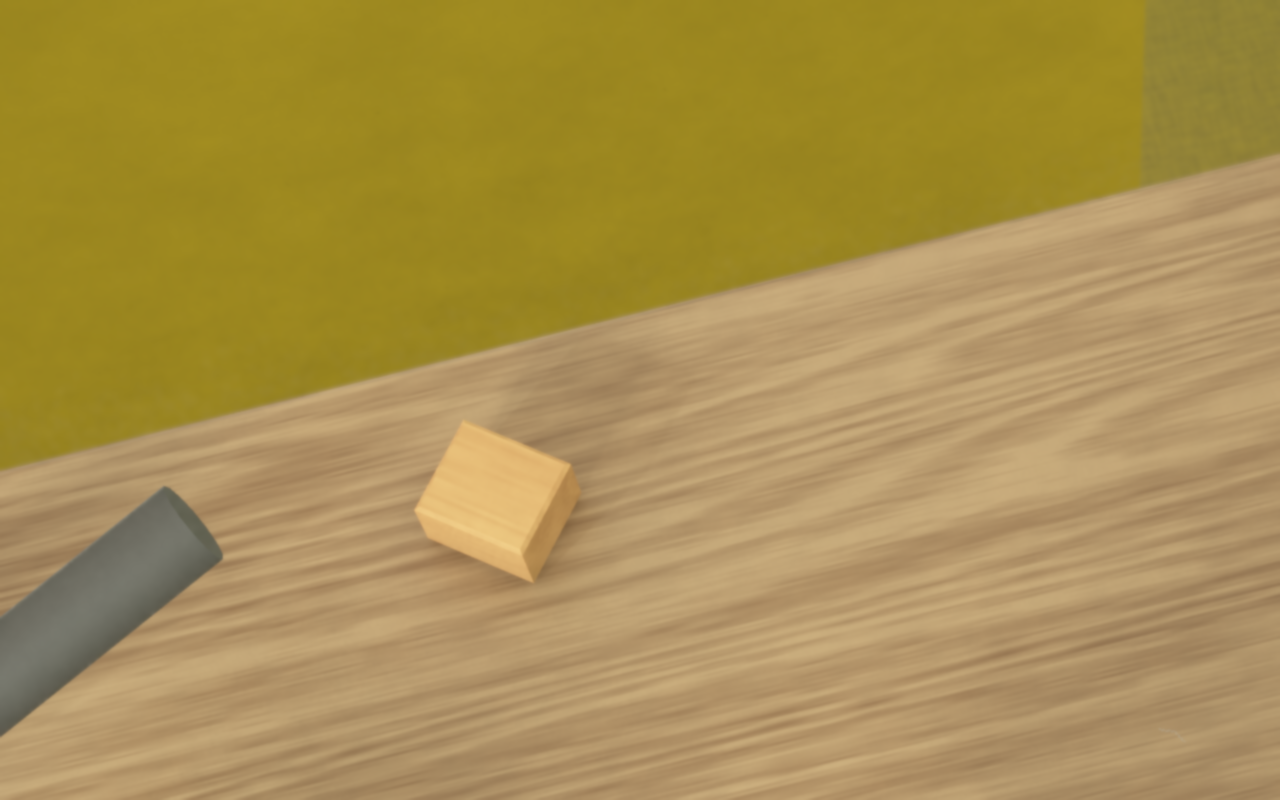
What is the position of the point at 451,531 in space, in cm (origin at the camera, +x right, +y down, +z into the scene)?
(-4.7, 3.2, 82.2)

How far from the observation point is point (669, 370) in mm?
849

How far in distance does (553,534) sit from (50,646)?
132 millimetres

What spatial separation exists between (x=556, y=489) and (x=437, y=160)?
62.2 cm

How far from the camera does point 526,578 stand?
2.717ft

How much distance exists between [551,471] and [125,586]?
0.370 feet

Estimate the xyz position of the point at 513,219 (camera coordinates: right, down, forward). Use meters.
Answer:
(-0.056, -0.080, 1.485)

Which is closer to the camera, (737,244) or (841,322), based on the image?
(841,322)

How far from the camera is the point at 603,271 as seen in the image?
5.077 ft

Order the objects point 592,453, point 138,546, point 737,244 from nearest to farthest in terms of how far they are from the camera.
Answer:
point 138,546, point 592,453, point 737,244

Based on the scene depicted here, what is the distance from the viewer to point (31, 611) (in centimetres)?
76.9

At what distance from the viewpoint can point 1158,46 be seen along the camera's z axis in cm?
182.4

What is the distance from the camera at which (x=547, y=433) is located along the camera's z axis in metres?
0.85

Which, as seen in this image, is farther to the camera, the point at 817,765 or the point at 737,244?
the point at 737,244

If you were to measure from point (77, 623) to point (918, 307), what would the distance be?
22.9cm

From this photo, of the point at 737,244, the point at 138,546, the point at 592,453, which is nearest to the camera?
the point at 138,546

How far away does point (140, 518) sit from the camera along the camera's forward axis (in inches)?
30.29

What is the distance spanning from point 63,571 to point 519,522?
0.370 ft

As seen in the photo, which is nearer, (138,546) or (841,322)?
(138,546)

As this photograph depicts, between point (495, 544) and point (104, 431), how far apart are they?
0.80 meters

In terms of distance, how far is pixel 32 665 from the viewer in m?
0.77

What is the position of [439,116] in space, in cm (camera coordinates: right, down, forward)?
(-8.4, -11.8, 139.2)

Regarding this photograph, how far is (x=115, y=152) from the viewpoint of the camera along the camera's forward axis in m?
1.36
